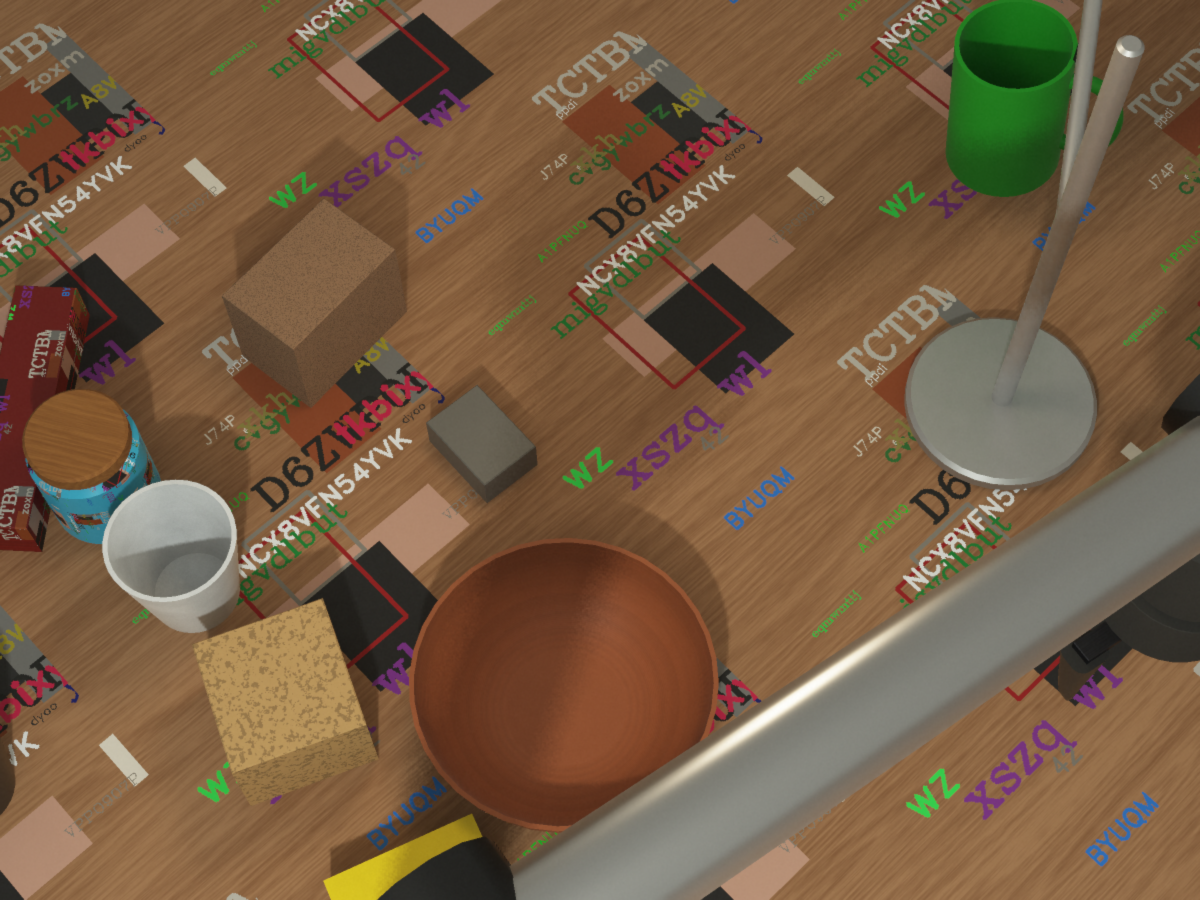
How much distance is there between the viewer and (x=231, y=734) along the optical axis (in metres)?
1.172

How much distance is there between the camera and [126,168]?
1.441 meters

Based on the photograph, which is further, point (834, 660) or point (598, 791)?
point (598, 791)

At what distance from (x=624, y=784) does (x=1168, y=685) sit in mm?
355

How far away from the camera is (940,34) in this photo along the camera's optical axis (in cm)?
148.9

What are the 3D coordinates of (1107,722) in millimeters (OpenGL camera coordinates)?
(322, -173, -1242)

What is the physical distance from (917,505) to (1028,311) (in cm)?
16.3

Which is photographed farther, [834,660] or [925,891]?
[925,891]

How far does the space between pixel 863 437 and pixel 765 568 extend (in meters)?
0.120

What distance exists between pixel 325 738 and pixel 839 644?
33.7cm

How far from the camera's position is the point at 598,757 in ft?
4.038

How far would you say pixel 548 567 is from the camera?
1257mm

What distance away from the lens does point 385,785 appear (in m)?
1.228

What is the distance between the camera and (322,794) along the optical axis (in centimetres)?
122.6

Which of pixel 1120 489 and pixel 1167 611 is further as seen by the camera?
pixel 1167 611

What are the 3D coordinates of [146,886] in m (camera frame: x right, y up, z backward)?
(-0.278, -0.268, -1.201)

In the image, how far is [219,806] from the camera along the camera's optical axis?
1.223 meters
